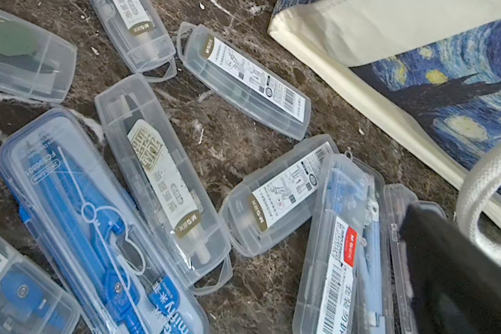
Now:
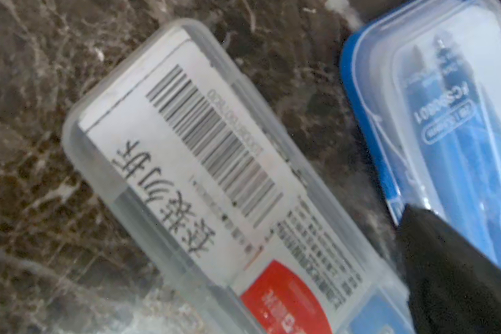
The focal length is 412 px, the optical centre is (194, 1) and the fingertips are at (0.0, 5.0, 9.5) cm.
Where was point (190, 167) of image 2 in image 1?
out of view
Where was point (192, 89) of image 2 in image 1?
out of view
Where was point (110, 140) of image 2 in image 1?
out of view
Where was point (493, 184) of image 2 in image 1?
[75, 195]
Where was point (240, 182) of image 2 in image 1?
out of view
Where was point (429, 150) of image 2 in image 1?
[36, 186]
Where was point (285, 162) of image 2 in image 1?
out of view
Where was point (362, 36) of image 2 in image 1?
[2, 144]
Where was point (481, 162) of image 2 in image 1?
[68, 186]
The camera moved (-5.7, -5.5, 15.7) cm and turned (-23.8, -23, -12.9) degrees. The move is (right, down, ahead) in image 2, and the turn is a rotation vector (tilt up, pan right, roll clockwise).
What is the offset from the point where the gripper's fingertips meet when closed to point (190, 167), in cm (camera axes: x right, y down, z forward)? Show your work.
Same point in image 1: out of view, so can't triangulate
Estimated depth ≈ 9.3 cm
Right of the camera ≈ -0.1 cm
Down from the camera ≈ 3.5 cm
Offset = (right, down, depth) - fingertips = (-0.1, 3.5, 9.3) - (0.0, 5.0, 9.5) = (-0.1, -1.5, -0.2) cm
Between the fingers? maybe
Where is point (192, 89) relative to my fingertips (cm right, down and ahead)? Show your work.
Same point in image 1: out of view, so can't triangulate
Estimated depth ≈ 9.4 cm
Right of the camera = (x - centre x) * depth / focal length = (192 - 194) * 9.4 / 412 = 0.0 cm
Down from the camera = (y - centre y) * depth / focal length = (89 - 1) * 9.4 / 412 = 2.0 cm
Offset = (right, down, depth) - fingertips = (0.0, 2.0, 9.4) - (0.0, 5.0, 9.5) = (0.0, -3.0, -0.1) cm
Between the fingers? no
